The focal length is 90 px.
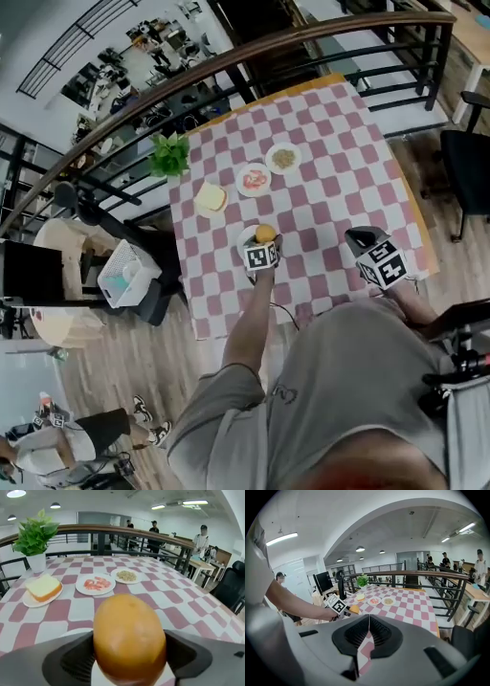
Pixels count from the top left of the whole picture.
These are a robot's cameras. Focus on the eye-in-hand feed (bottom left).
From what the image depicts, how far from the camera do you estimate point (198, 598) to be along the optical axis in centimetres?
34.6

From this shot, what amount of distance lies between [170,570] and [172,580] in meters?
0.180

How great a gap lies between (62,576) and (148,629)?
43.8 cm

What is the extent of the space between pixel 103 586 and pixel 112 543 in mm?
6577

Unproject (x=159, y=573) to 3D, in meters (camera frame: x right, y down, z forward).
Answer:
(0.234, -0.092, 0.533)

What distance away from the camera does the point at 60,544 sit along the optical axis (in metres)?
5.043

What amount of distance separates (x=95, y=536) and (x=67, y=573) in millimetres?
6729

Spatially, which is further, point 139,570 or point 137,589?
point 139,570

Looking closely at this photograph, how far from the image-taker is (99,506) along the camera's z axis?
4.275 metres

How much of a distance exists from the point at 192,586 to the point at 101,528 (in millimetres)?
808

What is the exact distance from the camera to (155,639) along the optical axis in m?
0.077

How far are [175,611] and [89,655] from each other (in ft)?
0.939

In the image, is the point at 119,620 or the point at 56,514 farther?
the point at 56,514

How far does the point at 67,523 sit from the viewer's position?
4540 millimetres

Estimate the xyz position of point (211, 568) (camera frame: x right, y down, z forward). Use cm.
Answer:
(180.2, -39.5, 132.4)

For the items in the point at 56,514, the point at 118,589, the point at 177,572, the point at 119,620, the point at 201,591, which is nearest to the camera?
the point at 119,620

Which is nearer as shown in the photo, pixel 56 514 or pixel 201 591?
pixel 201 591

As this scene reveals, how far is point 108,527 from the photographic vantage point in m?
0.695

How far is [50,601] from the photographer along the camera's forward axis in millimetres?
248

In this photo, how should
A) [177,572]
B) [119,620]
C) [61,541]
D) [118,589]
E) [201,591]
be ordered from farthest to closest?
[61,541], [177,572], [201,591], [118,589], [119,620]

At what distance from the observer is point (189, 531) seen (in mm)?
3700

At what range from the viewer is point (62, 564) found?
0.494 m

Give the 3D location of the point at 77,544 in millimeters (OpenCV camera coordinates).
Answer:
(-3094, -2930, 5483)
